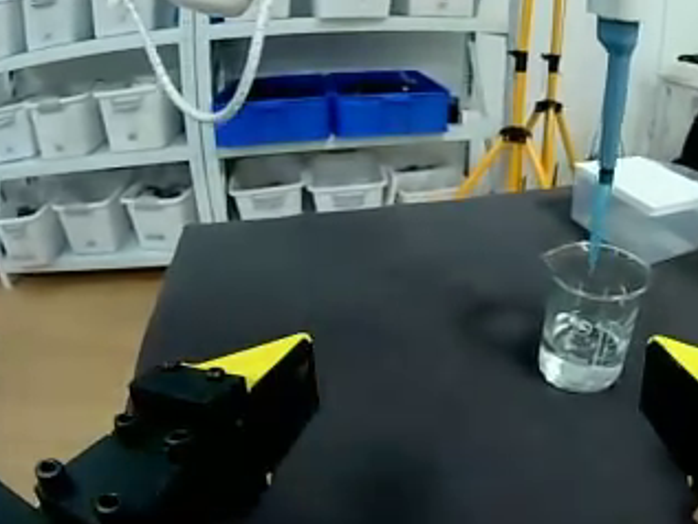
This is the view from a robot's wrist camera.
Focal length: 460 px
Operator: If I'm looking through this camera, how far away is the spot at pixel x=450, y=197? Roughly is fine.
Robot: roughly 6 ft
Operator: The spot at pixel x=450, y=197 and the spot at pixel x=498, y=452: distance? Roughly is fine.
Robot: roughly 5 ft
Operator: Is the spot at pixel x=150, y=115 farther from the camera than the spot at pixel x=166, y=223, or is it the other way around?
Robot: the spot at pixel x=166, y=223
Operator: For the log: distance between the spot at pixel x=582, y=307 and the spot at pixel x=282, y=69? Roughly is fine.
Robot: roughly 7 ft
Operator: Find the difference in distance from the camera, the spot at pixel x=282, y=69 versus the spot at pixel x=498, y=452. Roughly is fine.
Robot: roughly 6 ft
